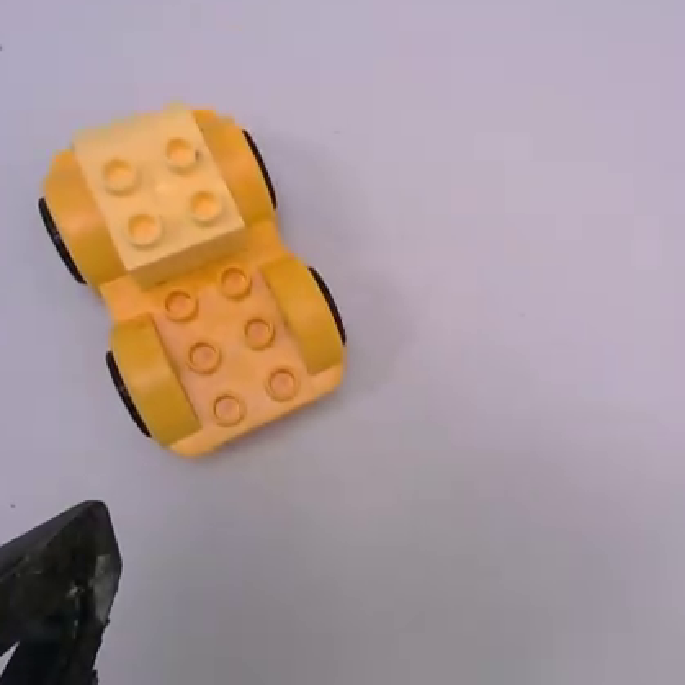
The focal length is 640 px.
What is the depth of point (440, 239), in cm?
22.3
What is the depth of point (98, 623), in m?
0.090
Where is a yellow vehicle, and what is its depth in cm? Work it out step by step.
Location: (205, 285)
Edges: (116, 123), (264, 424)
Size in pixels = sqrt((264 - 116)^2 + (424 - 123)^2) = 335 px
Actual size: about 8.9 cm
Depth = focal length * actual size / size in pixels = 640 * 8.9 / 335 = 17.0 cm
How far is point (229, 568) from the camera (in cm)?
18.2
